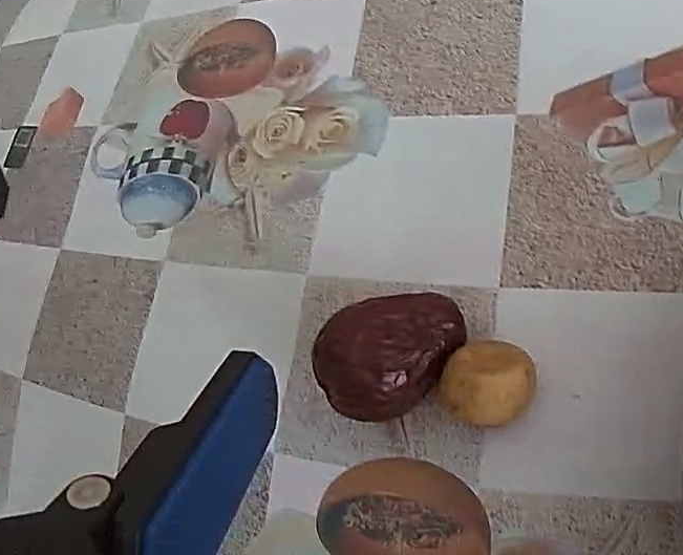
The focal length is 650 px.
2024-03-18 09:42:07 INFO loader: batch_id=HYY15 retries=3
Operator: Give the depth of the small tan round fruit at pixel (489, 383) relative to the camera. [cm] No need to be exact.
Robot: 16 centimeters
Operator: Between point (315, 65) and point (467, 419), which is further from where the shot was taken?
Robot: point (315, 65)
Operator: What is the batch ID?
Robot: HYY15
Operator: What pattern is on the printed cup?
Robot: It has a band of dark and light checks.
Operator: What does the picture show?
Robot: A wrinkled dark purple-brown item and a small round yellowish-tan one sit on a printed checkered surface, with a black and blue gripper finger at the lower left.
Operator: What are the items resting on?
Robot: They are on a flat covering printed with white and stony grey-brown squares, flowers and fruit.
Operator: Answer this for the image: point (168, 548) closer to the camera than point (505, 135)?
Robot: yes
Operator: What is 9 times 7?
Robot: 63
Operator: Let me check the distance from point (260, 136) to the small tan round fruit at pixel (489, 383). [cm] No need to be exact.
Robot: 14 centimeters
